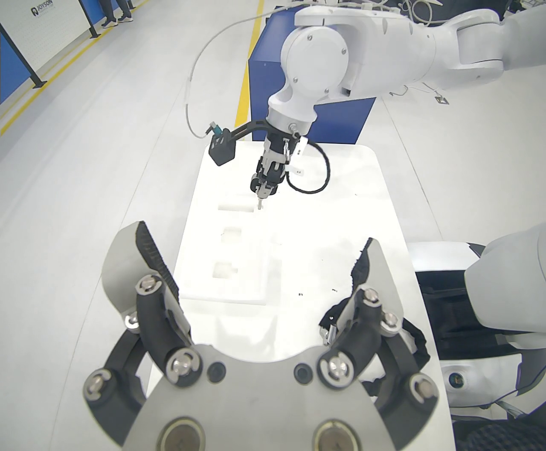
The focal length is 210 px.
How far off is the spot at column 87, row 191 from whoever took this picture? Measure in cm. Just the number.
138.3
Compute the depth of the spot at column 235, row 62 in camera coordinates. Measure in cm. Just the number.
225.7
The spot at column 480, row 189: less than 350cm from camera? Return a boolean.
true
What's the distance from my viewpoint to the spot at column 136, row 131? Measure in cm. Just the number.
168.4
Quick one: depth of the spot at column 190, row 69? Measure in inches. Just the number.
86.1
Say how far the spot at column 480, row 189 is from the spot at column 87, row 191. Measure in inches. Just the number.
112.3
